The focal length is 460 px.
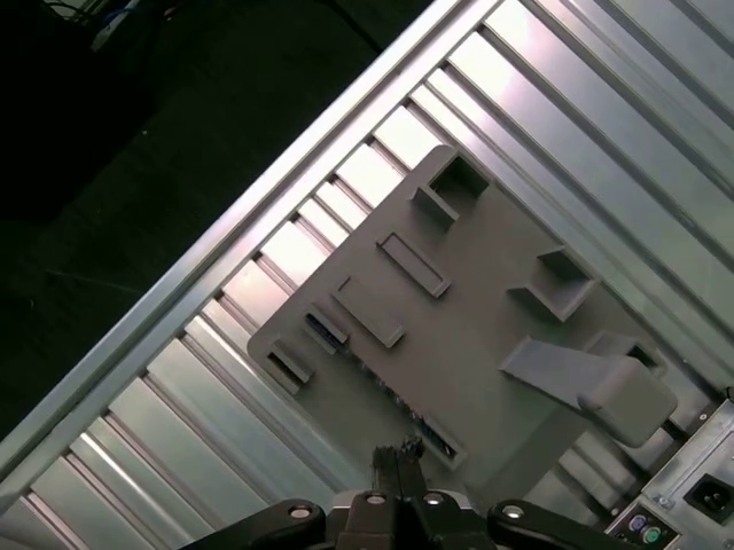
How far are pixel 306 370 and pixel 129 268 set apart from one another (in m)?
0.998

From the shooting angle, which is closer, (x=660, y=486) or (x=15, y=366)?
(x=660, y=486)

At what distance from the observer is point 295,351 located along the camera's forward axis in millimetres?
322

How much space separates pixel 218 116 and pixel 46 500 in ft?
3.373

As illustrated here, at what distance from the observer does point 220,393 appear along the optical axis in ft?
1.075

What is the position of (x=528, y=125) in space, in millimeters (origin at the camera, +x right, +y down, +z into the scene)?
(120, -115, 336)

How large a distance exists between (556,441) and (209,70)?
120.7cm

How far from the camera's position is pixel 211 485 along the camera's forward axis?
32.4 cm

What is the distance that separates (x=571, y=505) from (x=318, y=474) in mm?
185

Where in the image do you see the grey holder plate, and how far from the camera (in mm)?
[483,332], 323 mm

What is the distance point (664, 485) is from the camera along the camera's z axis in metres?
0.314

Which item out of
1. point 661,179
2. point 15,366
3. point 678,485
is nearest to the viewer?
point 678,485

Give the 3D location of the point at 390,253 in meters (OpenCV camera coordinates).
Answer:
(0.016, -0.018, 0.316)

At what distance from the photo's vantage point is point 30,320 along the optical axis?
44.43 inches

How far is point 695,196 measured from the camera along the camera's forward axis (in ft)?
1.094

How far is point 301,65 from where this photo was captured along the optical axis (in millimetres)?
1160

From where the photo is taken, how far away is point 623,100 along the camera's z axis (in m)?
0.337

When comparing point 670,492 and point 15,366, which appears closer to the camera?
point 670,492
